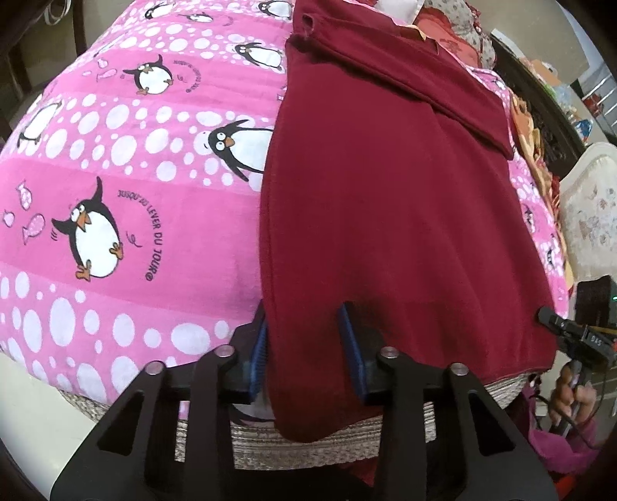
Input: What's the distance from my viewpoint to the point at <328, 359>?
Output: 10.7 cm
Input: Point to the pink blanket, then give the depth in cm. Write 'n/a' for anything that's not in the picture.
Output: <116, 216>, 9.9 cm
